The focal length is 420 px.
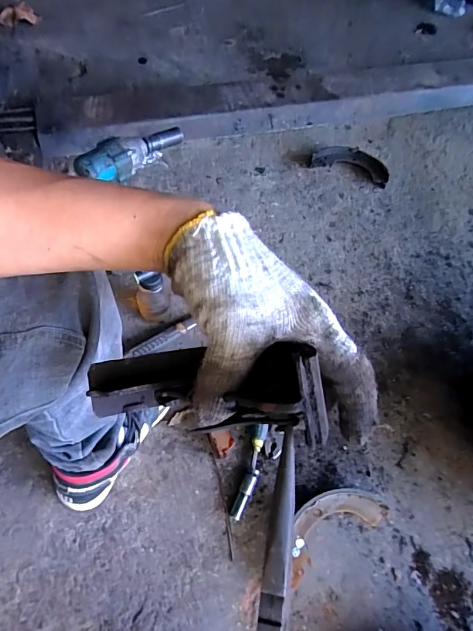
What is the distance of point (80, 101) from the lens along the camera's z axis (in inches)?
45.61

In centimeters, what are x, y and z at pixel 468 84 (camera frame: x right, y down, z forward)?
(70.3, -69.9, 127.6)

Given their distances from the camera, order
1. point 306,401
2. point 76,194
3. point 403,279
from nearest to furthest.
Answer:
point 306,401 < point 76,194 < point 403,279

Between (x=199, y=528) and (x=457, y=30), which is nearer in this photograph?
(x=199, y=528)

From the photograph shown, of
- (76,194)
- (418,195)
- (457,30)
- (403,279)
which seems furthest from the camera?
(457,30)

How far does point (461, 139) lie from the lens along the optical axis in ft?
3.863

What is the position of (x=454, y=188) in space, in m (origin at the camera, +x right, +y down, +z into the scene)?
(0.557, -0.323, 1.076)

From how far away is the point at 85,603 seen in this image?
0.591 meters

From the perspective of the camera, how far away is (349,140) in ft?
3.865

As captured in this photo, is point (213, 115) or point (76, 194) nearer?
point (76, 194)

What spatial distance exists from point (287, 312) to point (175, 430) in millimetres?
550

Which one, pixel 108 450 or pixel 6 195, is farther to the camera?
pixel 108 450

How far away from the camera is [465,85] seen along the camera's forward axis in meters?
1.276

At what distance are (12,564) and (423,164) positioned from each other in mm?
1238

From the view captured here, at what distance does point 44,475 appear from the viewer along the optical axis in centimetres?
67.1

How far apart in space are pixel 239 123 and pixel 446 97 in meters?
0.630

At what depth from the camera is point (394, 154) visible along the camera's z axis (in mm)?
1152

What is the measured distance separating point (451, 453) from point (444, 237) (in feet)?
1.663

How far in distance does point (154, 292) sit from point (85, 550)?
1.375 feet

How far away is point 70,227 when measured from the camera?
0.795ft

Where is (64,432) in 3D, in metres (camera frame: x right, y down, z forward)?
(-0.183, 0.125, 0.450)

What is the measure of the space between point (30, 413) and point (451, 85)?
1.444 meters

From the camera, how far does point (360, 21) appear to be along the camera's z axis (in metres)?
1.513
